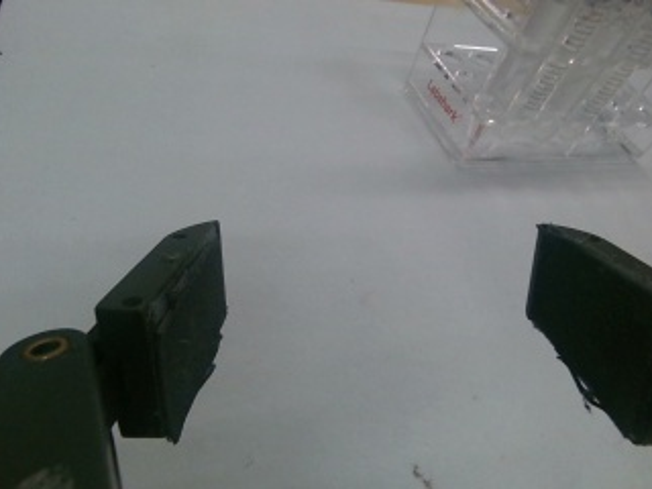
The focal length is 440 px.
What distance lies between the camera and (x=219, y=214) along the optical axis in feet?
0.634

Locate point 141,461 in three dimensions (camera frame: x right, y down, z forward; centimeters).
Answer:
(-5.3, 6.2, 12.7)

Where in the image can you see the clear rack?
[569,86]

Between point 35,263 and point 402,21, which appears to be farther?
point 402,21

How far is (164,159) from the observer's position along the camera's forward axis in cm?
20.7

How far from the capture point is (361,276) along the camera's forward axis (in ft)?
0.617

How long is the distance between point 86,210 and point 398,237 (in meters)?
0.134

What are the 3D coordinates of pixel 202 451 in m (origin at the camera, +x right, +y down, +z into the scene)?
(-0.037, 0.062, 0.132)

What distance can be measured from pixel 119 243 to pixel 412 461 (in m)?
0.133

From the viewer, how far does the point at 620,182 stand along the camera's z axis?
0.929ft

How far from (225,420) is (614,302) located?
11.3 cm

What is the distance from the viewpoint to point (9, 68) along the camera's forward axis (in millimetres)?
226

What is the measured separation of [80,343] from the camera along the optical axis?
0.065 meters

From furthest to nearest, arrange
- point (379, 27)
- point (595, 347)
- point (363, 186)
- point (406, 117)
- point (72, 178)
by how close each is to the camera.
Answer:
point (379, 27)
point (406, 117)
point (363, 186)
point (72, 178)
point (595, 347)

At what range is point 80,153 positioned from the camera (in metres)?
0.198

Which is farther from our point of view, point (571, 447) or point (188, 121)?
point (188, 121)

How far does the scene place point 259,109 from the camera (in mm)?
250

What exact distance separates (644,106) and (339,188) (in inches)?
8.01
